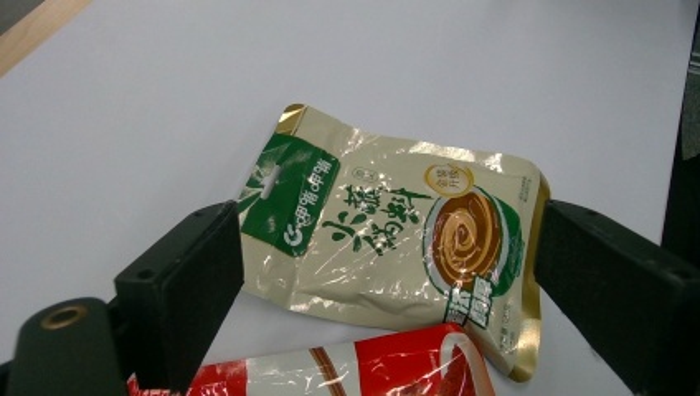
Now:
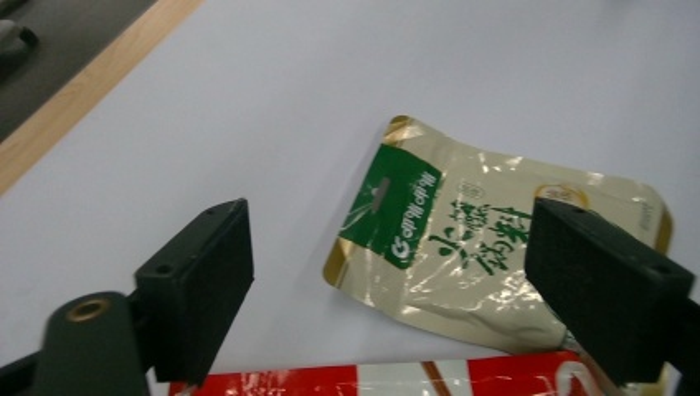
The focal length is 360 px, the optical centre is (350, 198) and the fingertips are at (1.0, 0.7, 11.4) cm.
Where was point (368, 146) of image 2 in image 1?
[264, 135]
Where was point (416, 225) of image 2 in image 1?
[310, 211]
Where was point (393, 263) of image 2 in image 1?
[285, 251]
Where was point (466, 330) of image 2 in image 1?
[357, 313]
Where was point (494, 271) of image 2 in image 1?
[384, 251]
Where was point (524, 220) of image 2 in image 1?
[415, 200]
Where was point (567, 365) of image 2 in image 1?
[450, 337]
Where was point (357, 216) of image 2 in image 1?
[248, 206]
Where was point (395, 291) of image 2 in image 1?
[287, 280]
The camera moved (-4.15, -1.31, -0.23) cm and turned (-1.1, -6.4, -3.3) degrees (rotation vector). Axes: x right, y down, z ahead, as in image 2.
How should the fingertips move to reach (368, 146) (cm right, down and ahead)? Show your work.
Same point in image 1: (264, 135)
Lens distortion: small
Without the rotation = (264, 135) rotated by (1.1, 6.4, 3.3) degrees = (309, 126)
Parallax in x = 309 - 368 = -59 px
Pixels from centre = 309 - 350 = -41 px
Depth = (focal length * move right - pixels from centre * move ahead) / parallax = (360 * (-4.15) - (-41) * (-0.23)) / (-59) = (-1494 - 9.43) / (-59) = -1503.43 / (-59) = 25.5 cm
Right of the camera = (x - centre x) * depth / focal length = (368 - 350) * 25.5 / 360 = 1.3 cm
Down from the camera = (y - centre y) * depth / focal length = (146 - 198) * 25.5 / 360 = -3.7 cm
Offset = (right, down, depth) - fingertips = (1.3, -3.7, 25.5) - (1.0, 0.7, 11.4) = (0.3, -4.4, 14.1) cm
Between the fingers? no
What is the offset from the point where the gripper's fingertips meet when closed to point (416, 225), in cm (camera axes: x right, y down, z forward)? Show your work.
Same point in image 1: (310, 211)
Lens distortion: small
Without the rotation = (310, 211) rotated by (1.1, 6.4, 3.3) degrees = (350, 203)
Parallax in x = 350 - 416 = -66 px
Pixels from centre = 350 - 350 = 0 px
Depth = (focal length * move right - pixels from centre * move ahead) / parallax = (360 * (-4.15) - 0 * (-0.23)) / (-66) = (-1494 - 0) / (-66) = -1494 / (-66) = 22.6 cm
Right of the camera = (x - centre x) * depth / focal length = (416 - 350) * 22.6 / 360 = 4.1 cm
Down from the camera = (y - centre y) * depth / focal length = (225 - 198) * 22.6 / 360 = 1.7 cm
Offset = (right, down, depth) - fingertips = (4.1, 1.7, 22.6) - (1.0, 0.7, 11.4) = (3.1, 1.0, 11.2) cm
Between the fingers? no
